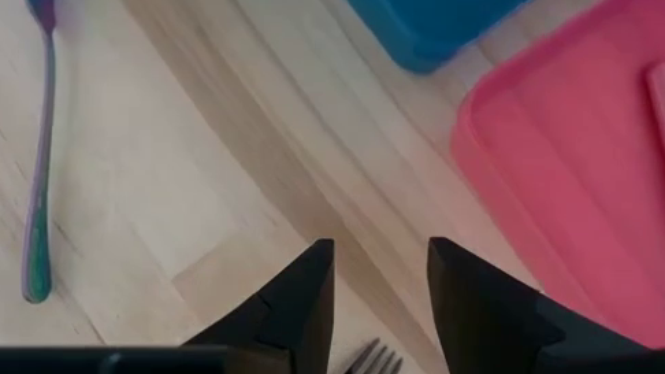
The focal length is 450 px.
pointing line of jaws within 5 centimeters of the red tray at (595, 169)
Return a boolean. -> False
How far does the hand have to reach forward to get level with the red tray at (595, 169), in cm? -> 13 centimeters more.
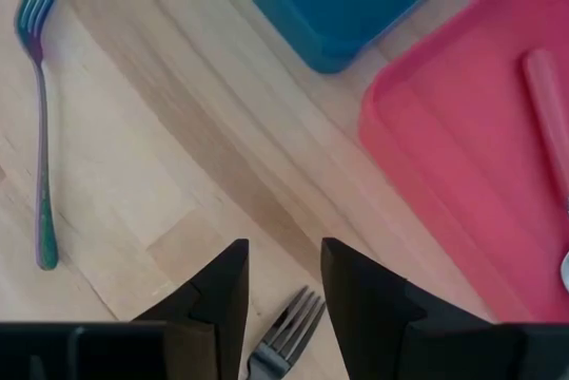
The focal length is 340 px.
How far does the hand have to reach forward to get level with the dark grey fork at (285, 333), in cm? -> 8 centimeters more.
